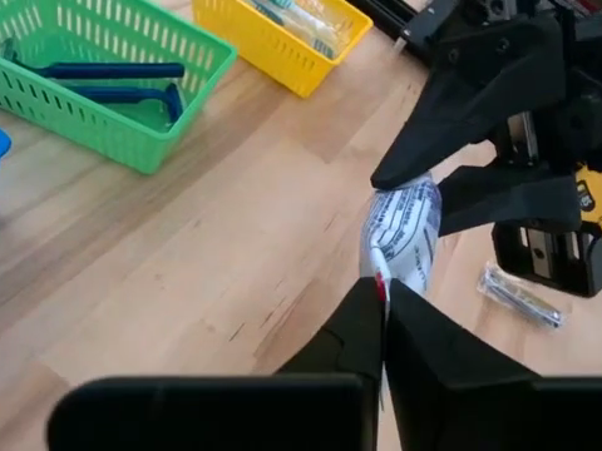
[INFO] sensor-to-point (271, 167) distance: 34 centimeters
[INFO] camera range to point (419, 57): 52 centimeters
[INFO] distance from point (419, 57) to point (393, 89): 10 centimeters
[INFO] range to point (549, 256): 19 centimeters
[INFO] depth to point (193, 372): 24 centimeters
